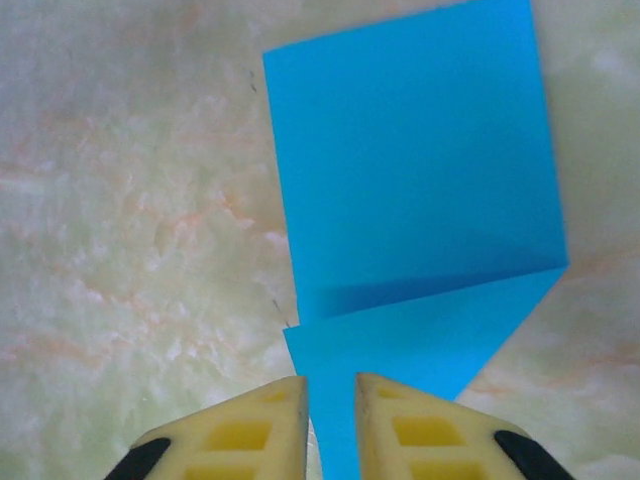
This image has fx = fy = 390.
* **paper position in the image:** [412, 199]
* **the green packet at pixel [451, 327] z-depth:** no green packet in this image
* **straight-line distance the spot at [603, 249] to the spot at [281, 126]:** 12.6 cm
